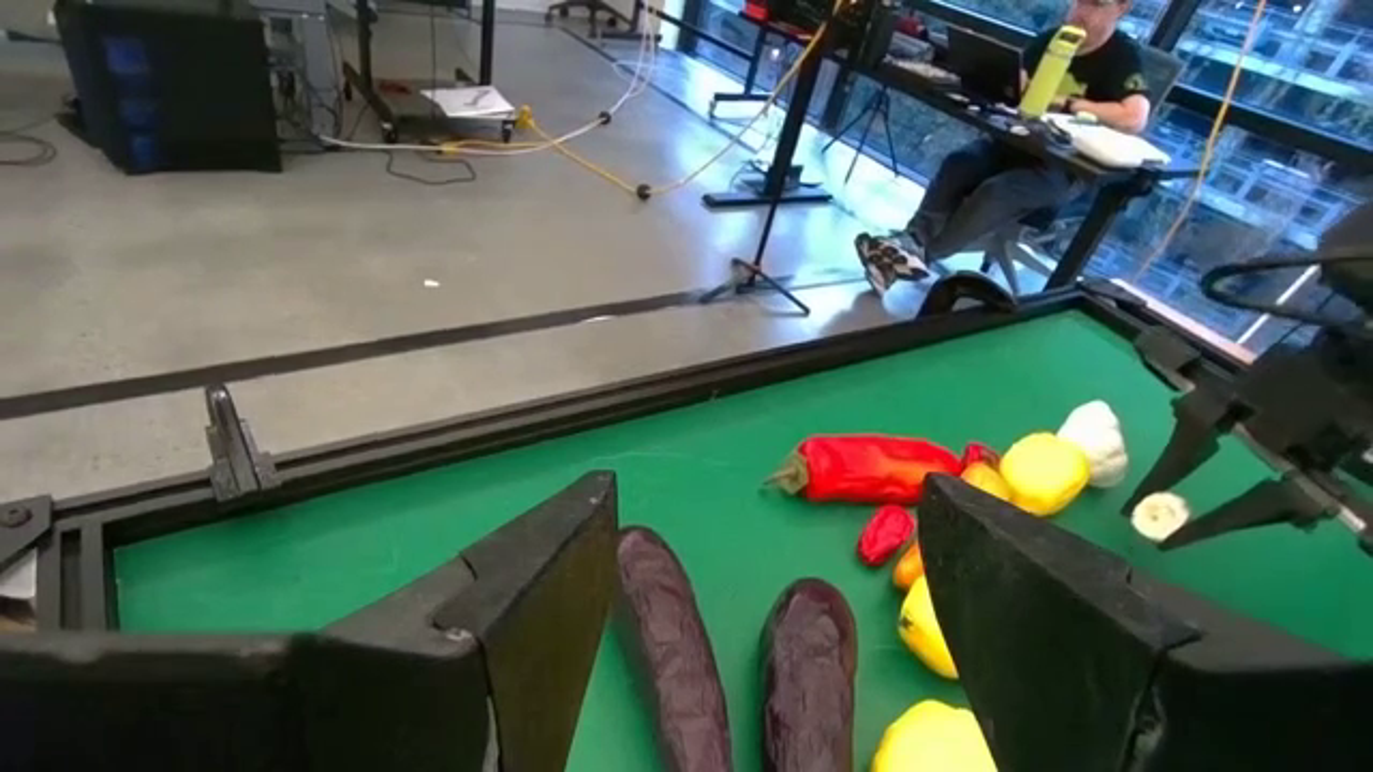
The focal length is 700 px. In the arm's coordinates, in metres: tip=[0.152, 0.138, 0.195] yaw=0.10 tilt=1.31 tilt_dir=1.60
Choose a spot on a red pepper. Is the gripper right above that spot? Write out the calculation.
Red pepper: at (889, 528)
Going straight down, the gripper lands: below the picture
Gap right in the picture ≈ 0.144 m
Gap up in the picture ≈ 0.191 m
Picture right, in the arm's axes = (cos(yaw), sin(yaw)) = (cos(0.10), sin(0.10)) = (0.995, 0.100)
Picture up, in the arm's axes = (-sin(yaw), cos(yaw)) = (-0.100, 0.995)
Move = gap right × picture right + gap up × picture up = 0.144 × (0.995, 0.100) + 0.191 × (-0.100, 0.995) = (0.124, 0.204) m
New position = tip + move = (0.152, 0.138) + (0.124, 0.204) = (0.276, 0.342) m
Length of the move = √(0.124² + 0.204²) = 0.239 m
Lined up (within 0.02 m)? 0.239 ≥ 0.02, so no
